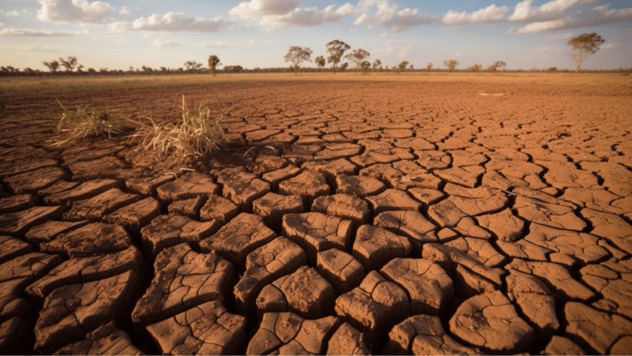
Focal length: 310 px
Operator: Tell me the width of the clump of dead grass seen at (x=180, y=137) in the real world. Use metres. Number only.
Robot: 0.43
